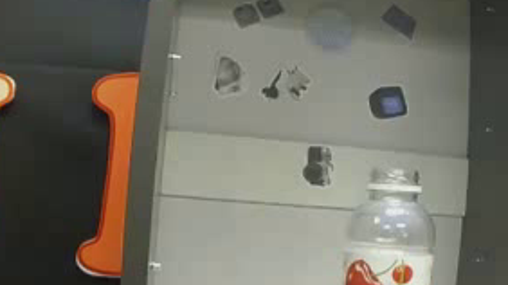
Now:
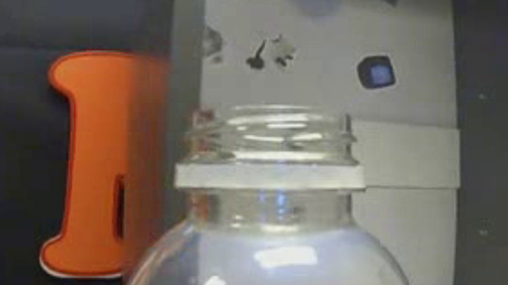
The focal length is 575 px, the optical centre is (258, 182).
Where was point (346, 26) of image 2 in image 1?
[360, 57]
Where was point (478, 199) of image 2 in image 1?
[476, 227]
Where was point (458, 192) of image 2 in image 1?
[461, 218]
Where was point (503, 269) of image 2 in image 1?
out of view
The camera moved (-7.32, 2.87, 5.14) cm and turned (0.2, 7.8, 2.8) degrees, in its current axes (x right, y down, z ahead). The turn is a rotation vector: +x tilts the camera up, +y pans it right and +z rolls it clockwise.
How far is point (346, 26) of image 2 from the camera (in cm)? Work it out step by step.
In image 1: (360, 57)
Lens distortion: too large to triangulate
Depth by eye: about 60.0 cm
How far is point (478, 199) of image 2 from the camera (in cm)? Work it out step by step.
In image 1: (476, 227)
Lens distortion: too large to triangulate
Depth by eye: about 57.9 cm
